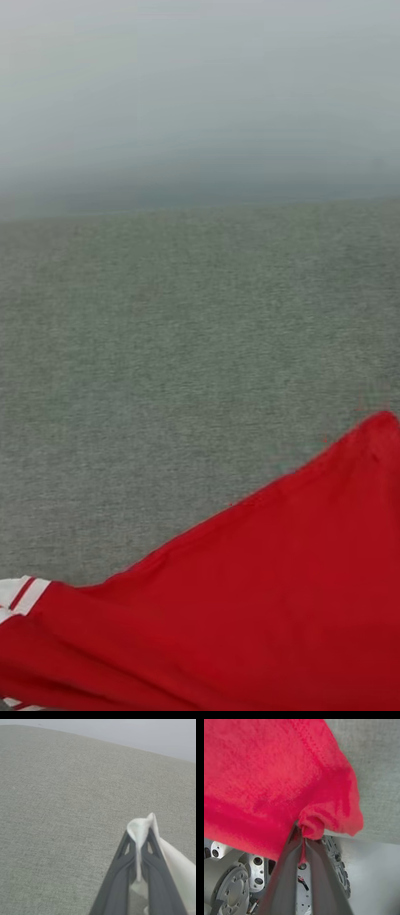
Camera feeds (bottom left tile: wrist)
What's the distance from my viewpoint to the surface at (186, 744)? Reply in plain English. The surface at (186, 744) lies at roughly 0.538 meters from the camera.
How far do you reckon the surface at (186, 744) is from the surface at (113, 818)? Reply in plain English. The surface at (186, 744) and the surface at (113, 818) are 0.487 meters apart.
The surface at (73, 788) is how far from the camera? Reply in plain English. The distance between the camera and the surface at (73, 788) comes out to 0.277 meters.
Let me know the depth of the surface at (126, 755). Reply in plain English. The depth at the surface at (126, 755) is 0.381 meters.
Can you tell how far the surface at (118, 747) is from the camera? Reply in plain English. The image puts the surface at (118, 747) at a depth of 0.416 meters.
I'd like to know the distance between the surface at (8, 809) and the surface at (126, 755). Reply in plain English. Going straight from the surface at (8, 809) to the surface at (126, 755) covers 0.253 meters.
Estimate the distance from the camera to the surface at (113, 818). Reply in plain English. The surface at (113, 818) has a depth from the camera of 0.236 meters.
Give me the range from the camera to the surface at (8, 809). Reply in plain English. The estimated depth of the surface at (8, 809) from the camera is 0.246 meters.
